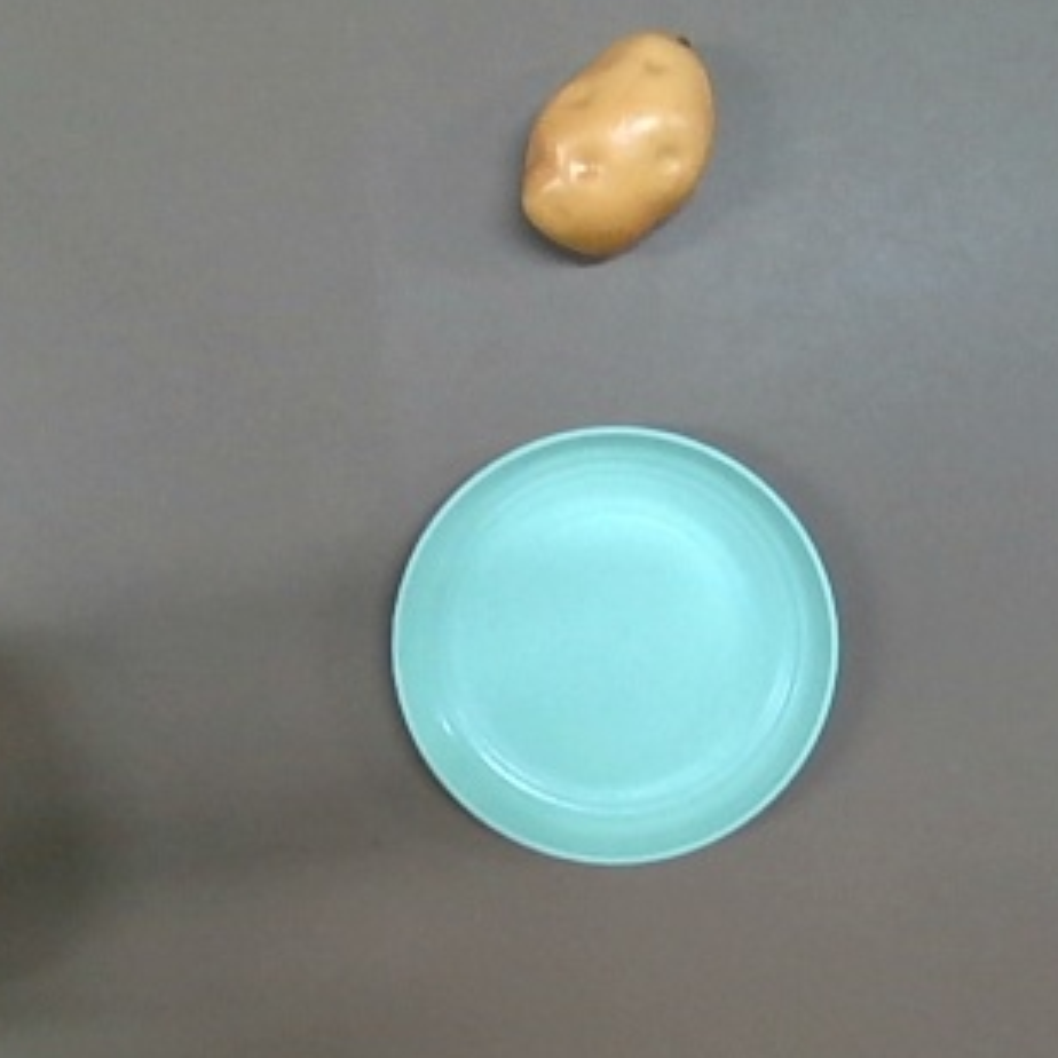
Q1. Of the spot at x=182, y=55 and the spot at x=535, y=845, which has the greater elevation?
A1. the spot at x=535, y=845

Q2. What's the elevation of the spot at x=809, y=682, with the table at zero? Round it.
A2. roughly 2 cm

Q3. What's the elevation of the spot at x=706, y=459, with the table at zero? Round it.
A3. roughly 2 cm

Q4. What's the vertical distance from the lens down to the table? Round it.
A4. roughly 61 cm

